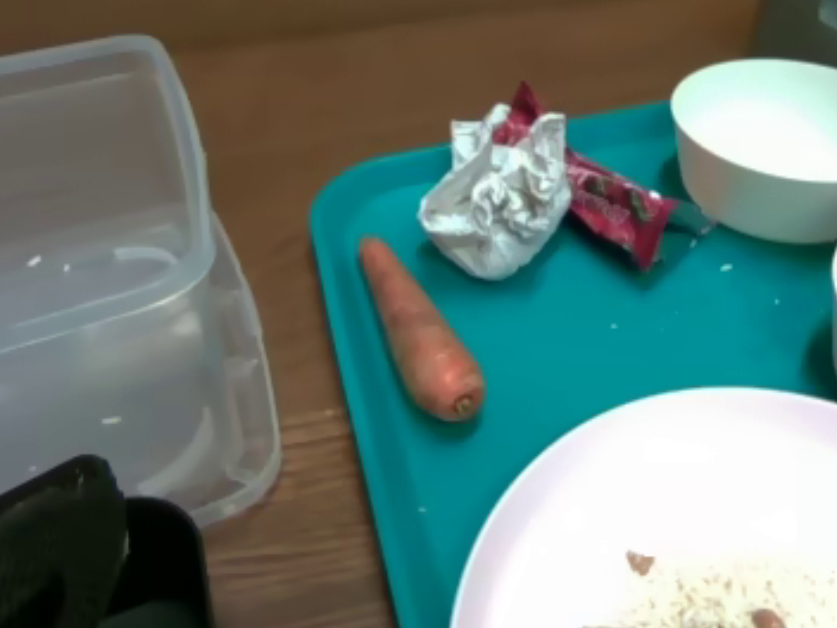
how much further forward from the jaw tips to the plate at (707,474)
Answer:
13.0 cm
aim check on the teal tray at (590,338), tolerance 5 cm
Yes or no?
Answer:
No
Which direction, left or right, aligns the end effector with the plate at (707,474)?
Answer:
Right
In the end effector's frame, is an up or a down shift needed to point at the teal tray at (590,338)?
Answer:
Down
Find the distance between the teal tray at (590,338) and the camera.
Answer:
33.0 cm
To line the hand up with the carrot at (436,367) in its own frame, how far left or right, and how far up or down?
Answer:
2.2 cm to the left, 10.2 cm down
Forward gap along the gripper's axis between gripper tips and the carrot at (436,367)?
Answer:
16.6 cm
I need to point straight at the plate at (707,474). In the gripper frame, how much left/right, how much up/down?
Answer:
7.3 cm to the right, 12.1 cm down
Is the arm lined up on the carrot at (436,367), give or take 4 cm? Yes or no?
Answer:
No
